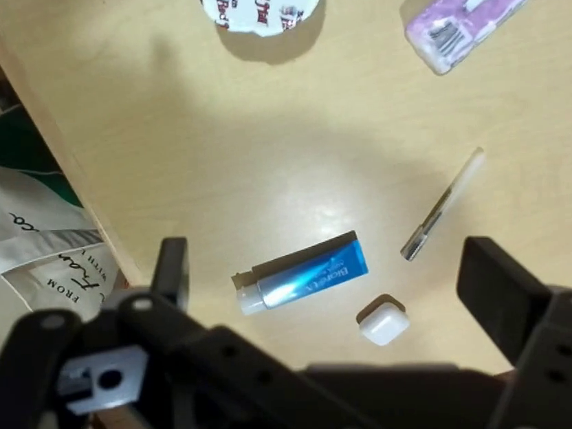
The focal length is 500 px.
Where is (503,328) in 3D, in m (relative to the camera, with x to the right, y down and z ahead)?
(0.058, 0.031, 0.144)

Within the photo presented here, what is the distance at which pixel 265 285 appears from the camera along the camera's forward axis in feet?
1.850

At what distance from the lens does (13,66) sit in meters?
0.445

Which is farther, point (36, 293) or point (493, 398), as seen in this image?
point (36, 293)

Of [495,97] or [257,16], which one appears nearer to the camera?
[257,16]

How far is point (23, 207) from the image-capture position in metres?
0.576

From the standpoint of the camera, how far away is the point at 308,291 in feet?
1.885

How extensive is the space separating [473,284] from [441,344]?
539 mm

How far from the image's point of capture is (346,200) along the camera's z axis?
547 mm

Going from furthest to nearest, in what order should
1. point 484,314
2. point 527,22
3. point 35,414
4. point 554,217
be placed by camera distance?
1. point 554,217
2. point 527,22
3. point 484,314
4. point 35,414

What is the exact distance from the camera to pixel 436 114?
1.687 ft

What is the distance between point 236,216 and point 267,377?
1.502ft

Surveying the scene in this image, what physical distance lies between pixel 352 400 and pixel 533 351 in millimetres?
35

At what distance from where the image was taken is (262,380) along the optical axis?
85 mm

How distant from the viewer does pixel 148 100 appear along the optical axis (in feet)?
1.548

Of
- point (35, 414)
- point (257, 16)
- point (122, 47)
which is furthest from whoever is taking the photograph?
point (122, 47)

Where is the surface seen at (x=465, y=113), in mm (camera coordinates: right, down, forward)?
(175, -99, 517)

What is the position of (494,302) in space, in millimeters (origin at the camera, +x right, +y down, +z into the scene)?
(58, 24, 148)

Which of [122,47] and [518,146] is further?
[518,146]

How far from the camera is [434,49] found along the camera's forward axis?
1.538ft

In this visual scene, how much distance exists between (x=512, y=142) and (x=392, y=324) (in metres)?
0.240

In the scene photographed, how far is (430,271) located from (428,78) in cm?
22.6

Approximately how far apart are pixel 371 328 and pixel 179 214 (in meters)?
0.267
